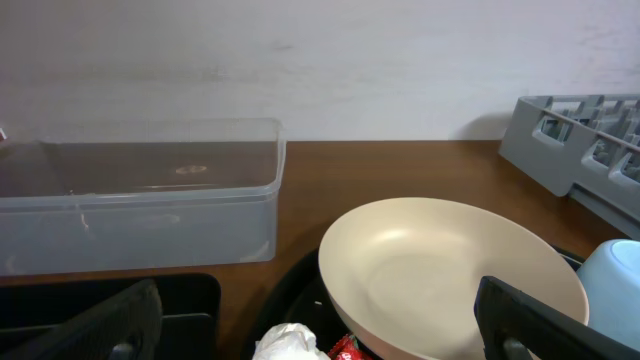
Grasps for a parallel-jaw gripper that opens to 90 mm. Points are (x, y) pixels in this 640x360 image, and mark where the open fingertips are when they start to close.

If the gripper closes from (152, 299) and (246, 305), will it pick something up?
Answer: Yes

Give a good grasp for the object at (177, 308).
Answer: [[157, 305], [238, 298]]

